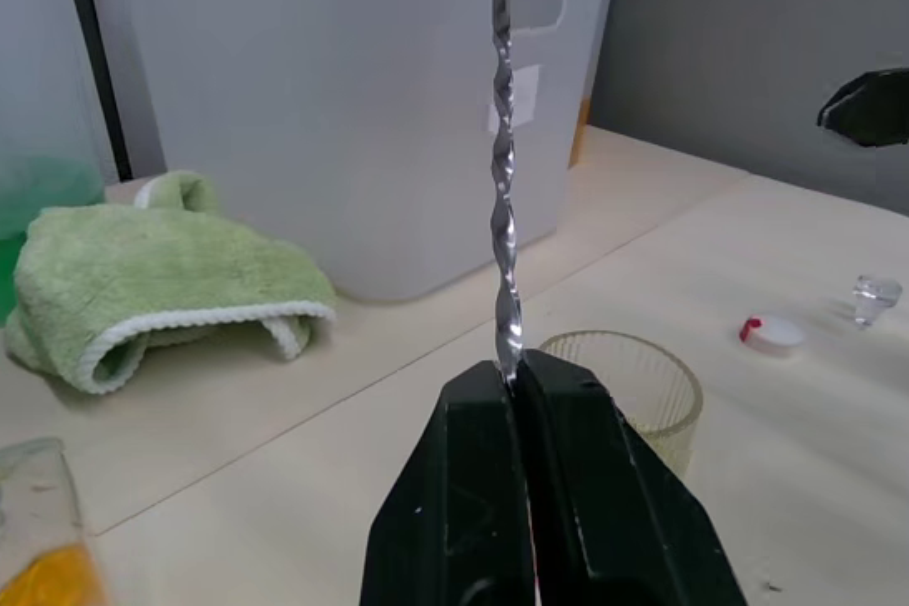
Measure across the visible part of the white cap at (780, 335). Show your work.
Physical size ~ 3.8 cm
Opposite edges: (743, 327), (801, 341)
Size in pixels = sqrt((801 - 743)**2 + (341 - 327)**2) = 60 px
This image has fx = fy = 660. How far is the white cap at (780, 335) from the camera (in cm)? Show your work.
Distance from the camera = focal length * physical size / size in pixels = 660 * 3.8 / 60 = 41.8 cm
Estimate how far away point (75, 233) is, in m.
0.378
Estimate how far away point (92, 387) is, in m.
0.354
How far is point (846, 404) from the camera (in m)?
0.394
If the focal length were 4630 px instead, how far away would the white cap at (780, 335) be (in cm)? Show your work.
Distance from the camera = focal length * physical size / size in pixels = 4630 * 3.8 / 60 = 293.2 cm
